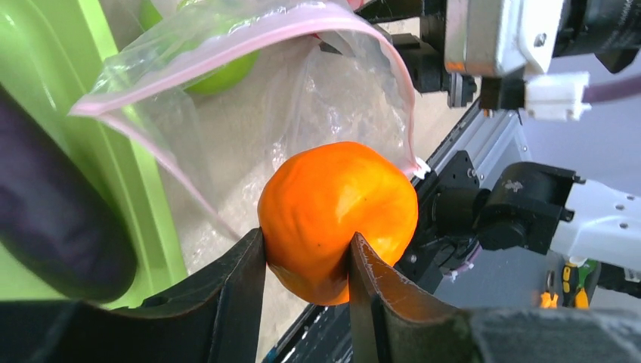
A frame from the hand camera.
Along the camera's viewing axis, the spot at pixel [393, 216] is 15 cm out.
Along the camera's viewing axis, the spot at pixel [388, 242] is 15 cm out.
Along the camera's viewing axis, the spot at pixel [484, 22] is 12 cm out.
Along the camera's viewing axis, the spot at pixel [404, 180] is 15 cm out.
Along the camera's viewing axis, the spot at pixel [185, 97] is 25 cm out.
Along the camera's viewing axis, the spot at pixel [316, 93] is 32 cm out.
